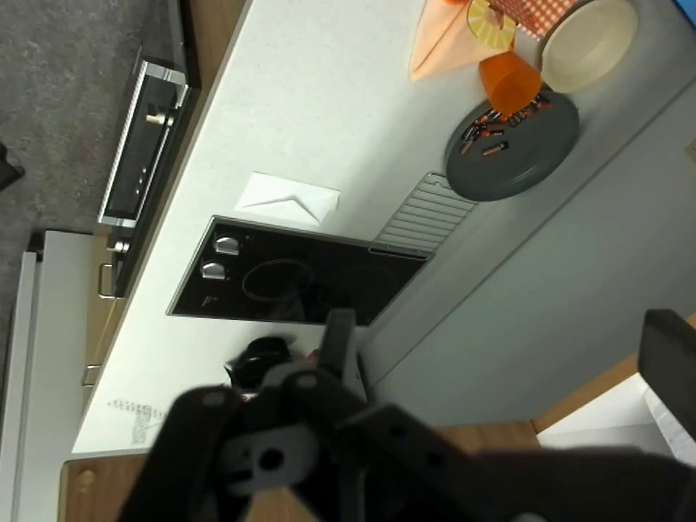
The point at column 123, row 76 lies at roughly 164.7 centimeters from the camera.
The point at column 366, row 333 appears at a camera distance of 140.7 centimeters.
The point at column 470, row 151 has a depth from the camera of 93.6 centimeters.
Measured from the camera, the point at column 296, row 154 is 86.7 centimeters away.
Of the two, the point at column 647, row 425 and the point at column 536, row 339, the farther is the point at column 536, row 339.
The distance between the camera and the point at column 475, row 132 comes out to 90.2 centimeters.
